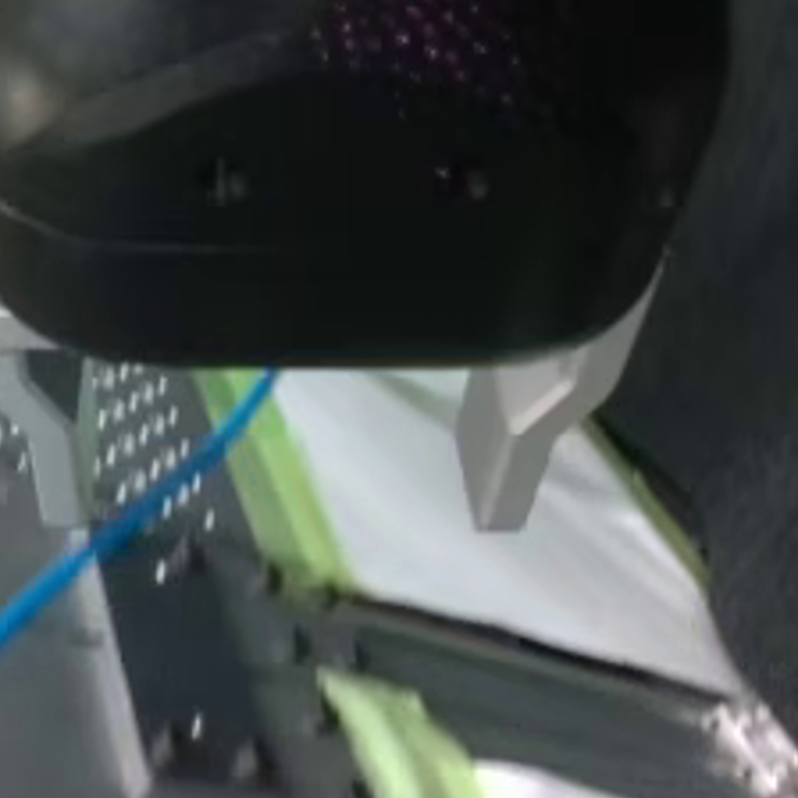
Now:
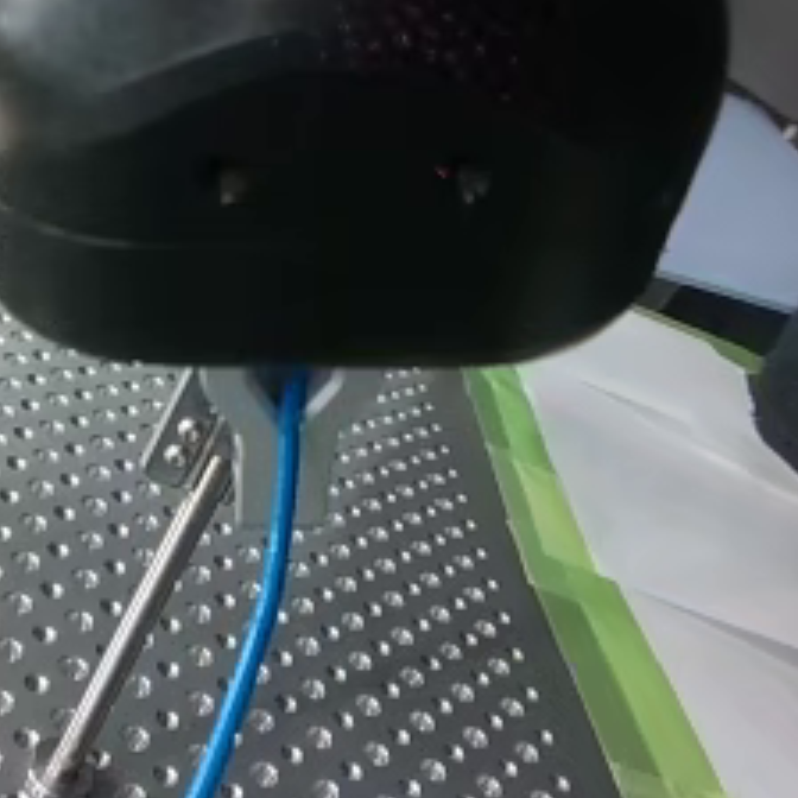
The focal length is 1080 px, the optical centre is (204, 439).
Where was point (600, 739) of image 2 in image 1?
[205, 390]
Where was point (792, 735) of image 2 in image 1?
[349, 408]
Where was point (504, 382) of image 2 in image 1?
hidden
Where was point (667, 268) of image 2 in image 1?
hidden
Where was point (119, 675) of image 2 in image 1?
out of view
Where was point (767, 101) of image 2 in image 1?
out of view
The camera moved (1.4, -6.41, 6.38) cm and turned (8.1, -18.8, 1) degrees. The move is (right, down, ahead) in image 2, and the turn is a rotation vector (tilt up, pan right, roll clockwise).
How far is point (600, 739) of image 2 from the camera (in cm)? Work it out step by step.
Match in image 1: (205, 390)
Lens distortion: small
Corrected for the turn = (205, 390) rotated by (-8.1, 18.8, -1) degrees = (575, 543)
Disparity in y = 543 - 739 = -196 px
Pixels from centre = 543 - 439 = 104 px
Depth = (focal length · move down - pixels from centre · move ahead) / disparity = (1080 · (-6.41) - 104 · 6.38) / (-196) = (-6922.8 - 663.52) / (-196) = -7586.32 / (-196) = 38.7 cm
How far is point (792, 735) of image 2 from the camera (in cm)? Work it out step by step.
Match in image 1: (349, 408)
Lens distortion: small
Corrected for the turn = (349, 408) rotated by (-8.1, 18.8, -1) degrees = (745, 561)
Disparity in y = 561 - 735 = -174 px
Pixels from centre = 561 - 439 = 122 px
Depth = (focal length · move down - pixels from centre · move ahead) / disparity = (1080 · (-6.41) - 122 · 6.38) / (-174) = (-6922.8 - 778.36) / (-174) = -7701.16 / (-174) = 44.3 cm
